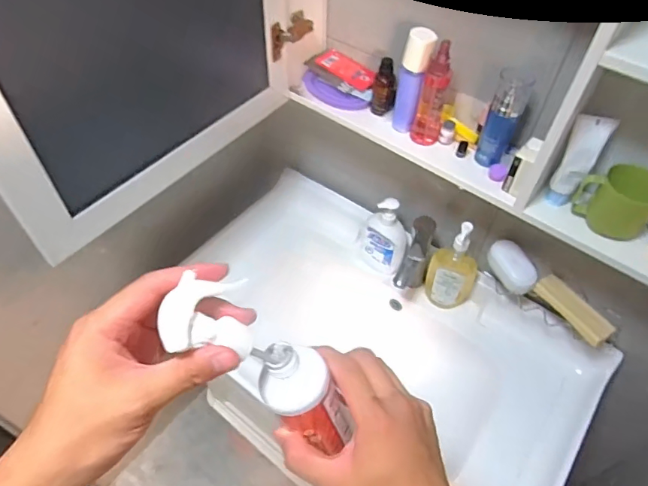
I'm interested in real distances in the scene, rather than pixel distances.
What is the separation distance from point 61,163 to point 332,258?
631mm

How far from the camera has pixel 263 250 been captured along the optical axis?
45.38 inches

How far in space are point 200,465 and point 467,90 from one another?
1.511 m

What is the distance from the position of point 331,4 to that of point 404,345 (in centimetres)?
71.7

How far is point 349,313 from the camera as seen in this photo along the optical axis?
3.664 ft

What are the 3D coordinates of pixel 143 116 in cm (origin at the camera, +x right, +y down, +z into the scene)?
(-28.7, -20.2, 75.4)

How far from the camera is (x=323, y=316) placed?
3.700 ft

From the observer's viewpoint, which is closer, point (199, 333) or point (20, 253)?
point (199, 333)

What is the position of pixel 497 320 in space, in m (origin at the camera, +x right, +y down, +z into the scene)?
(0.377, 0.169, 1.028)

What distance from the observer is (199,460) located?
1.671 m

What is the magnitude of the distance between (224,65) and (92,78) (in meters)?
0.209

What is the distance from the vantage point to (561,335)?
96.9 centimetres

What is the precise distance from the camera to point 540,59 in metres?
0.704

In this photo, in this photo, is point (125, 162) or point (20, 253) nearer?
point (125, 162)

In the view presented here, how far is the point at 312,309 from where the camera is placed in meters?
1.137

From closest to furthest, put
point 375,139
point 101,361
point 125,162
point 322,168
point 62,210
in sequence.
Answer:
point 101,361 → point 62,210 → point 125,162 → point 375,139 → point 322,168

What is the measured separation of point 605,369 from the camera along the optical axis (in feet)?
2.952

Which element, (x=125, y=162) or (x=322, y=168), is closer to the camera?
(x=125, y=162)

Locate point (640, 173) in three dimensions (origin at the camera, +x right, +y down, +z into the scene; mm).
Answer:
(428, -94, 640)

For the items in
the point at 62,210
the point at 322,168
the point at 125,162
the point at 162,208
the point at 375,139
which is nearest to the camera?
the point at 62,210

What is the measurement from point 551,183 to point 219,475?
148.5cm

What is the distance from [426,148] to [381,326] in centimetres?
44.8

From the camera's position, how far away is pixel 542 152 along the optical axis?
0.633 meters
